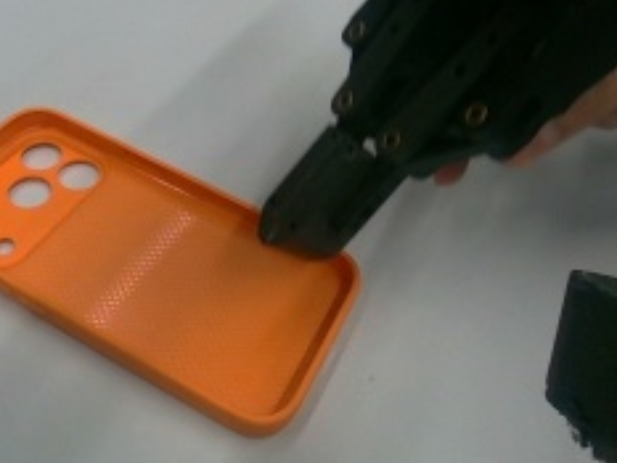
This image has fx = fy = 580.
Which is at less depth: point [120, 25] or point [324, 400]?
Point [324, 400].

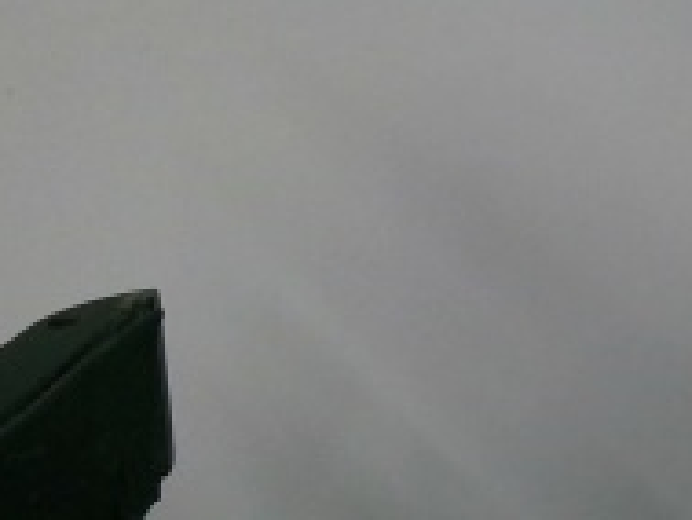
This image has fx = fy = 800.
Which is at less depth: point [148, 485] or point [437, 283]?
Point [148, 485].

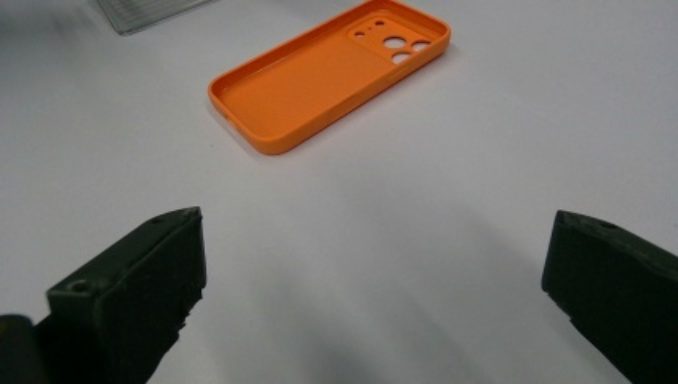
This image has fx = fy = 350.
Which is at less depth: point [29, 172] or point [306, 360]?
Point [306, 360].

